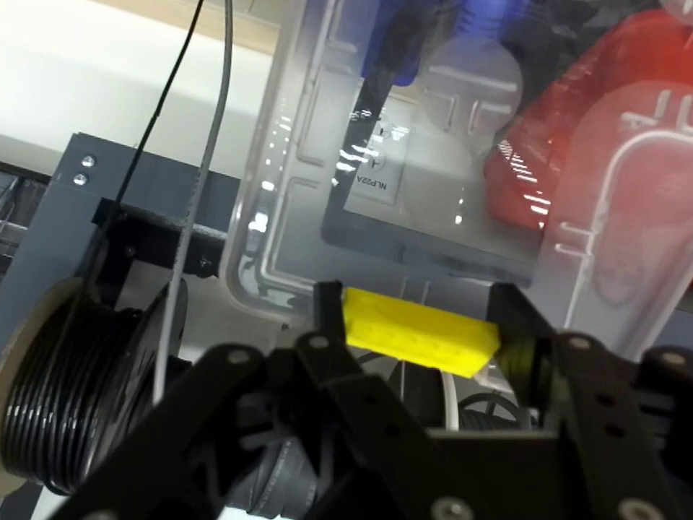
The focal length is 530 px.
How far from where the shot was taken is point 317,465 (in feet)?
0.367

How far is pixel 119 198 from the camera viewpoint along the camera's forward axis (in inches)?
12.46

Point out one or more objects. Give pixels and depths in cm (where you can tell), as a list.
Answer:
- yellow latch (421, 331): 15.7 cm
- black wire spool (73, 391)

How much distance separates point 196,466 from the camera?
0.288 ft

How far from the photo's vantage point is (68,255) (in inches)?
12.36

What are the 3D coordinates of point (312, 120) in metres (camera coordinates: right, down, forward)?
(-0.011, -0.046, 0.174)

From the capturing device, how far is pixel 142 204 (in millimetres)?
331

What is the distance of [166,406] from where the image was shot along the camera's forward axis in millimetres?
98

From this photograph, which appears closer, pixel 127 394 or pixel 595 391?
pixel 595 391

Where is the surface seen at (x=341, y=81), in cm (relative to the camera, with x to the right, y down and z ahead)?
(-0.2, -5.9, 17.6)

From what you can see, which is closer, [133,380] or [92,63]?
[133,380]

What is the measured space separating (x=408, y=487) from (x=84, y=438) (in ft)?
0.787

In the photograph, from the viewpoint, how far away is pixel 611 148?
0.181 meters

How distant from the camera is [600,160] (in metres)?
0.182

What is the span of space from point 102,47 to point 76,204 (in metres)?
0.283

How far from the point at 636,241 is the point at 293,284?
0.115m

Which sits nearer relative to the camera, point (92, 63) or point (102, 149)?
point (102, 149)

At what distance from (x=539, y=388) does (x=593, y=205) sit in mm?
78
